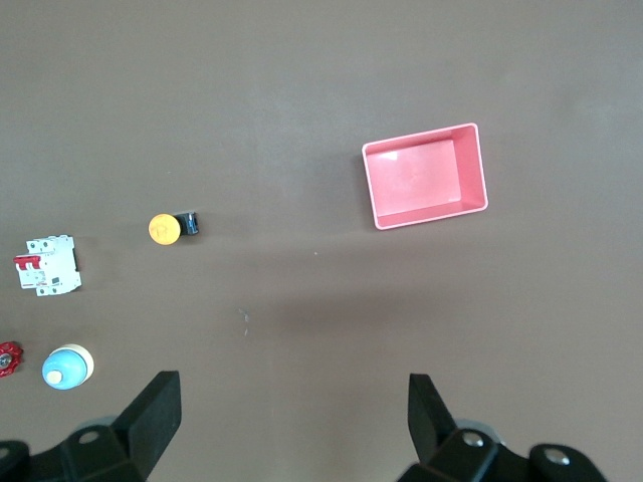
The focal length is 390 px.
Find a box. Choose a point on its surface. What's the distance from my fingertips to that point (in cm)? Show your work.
Where the fingertips would meet: pixel (298, 384), depth: about 16.4 cm
Box: pixel (426, 176), depth: about 54.5 cm
Forward = object depth - fingertip depth = 54.5 - 16.4 = 38.1 cm
Right of the fingertips: about 15.5 cm
Down from the fingertips: about -15.3 cm
Distance = sqrt(forward^2 + right^2 + down^2) = sqrt(38.1^2 + 15.5^2 + (-15.3)^2) = 43.9 cm
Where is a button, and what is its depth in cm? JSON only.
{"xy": [169, 227], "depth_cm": 48.1}
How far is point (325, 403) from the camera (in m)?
0.60
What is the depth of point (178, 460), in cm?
61.3
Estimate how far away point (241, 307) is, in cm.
57.6
